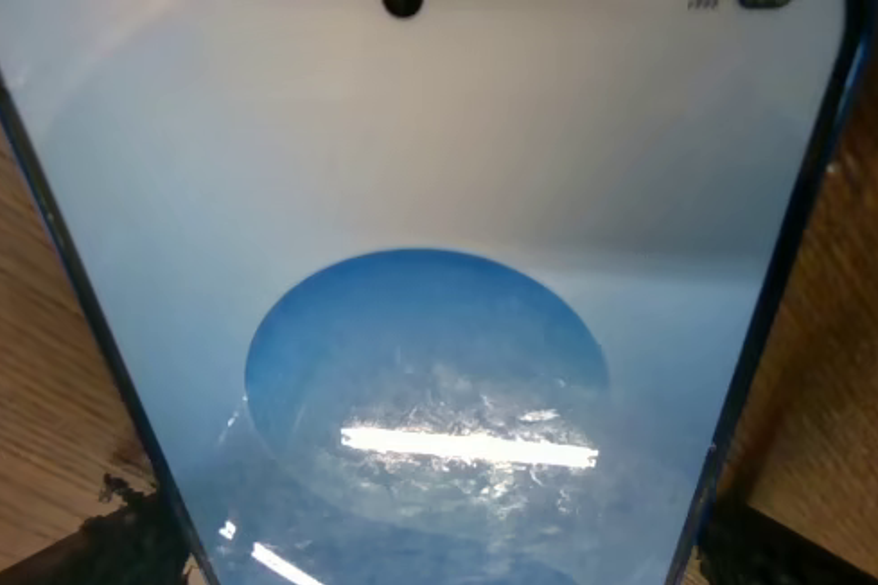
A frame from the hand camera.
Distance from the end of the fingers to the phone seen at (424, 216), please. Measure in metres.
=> 0.056
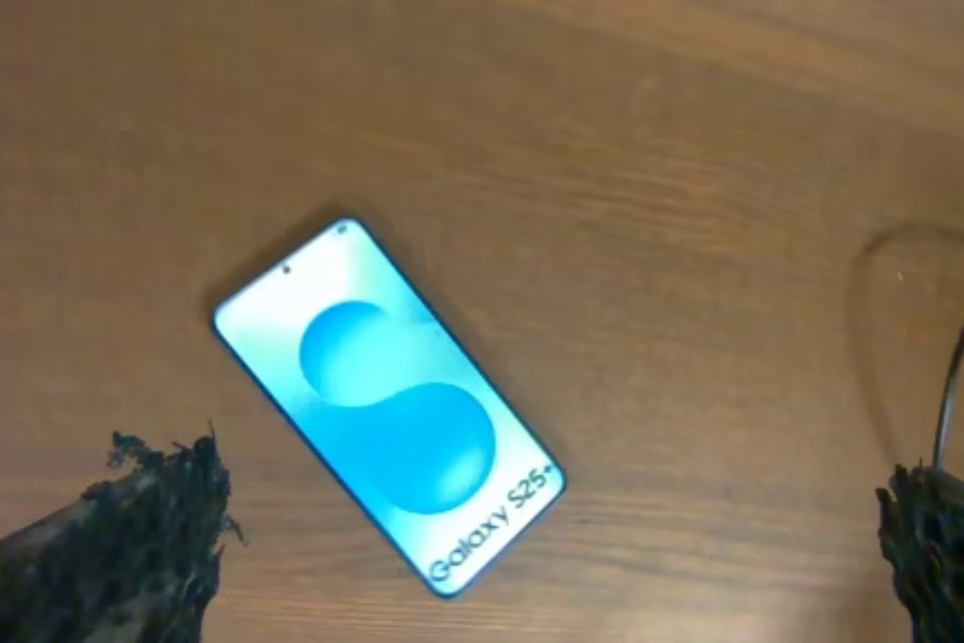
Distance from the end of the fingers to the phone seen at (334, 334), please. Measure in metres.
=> 0.236
